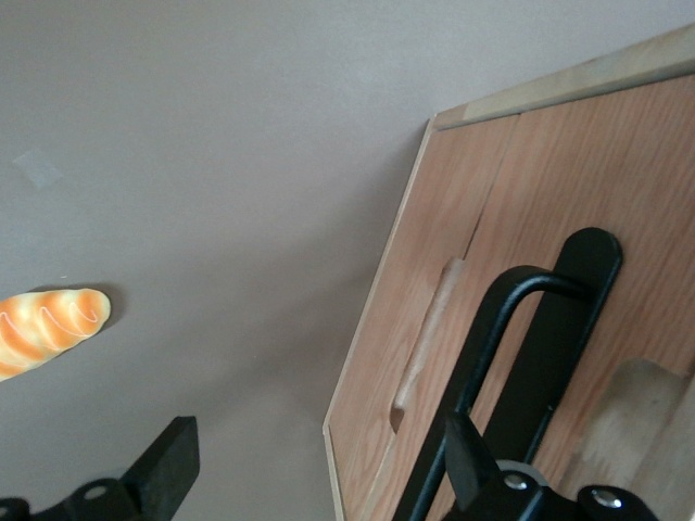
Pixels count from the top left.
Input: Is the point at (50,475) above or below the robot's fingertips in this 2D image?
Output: below
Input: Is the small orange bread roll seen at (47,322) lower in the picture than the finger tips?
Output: no
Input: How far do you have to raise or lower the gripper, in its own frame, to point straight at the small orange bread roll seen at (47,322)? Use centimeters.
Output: down: 2.4
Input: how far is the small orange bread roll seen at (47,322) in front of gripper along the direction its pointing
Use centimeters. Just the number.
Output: 18.1
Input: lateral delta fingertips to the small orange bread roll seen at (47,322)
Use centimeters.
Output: left: 23.7
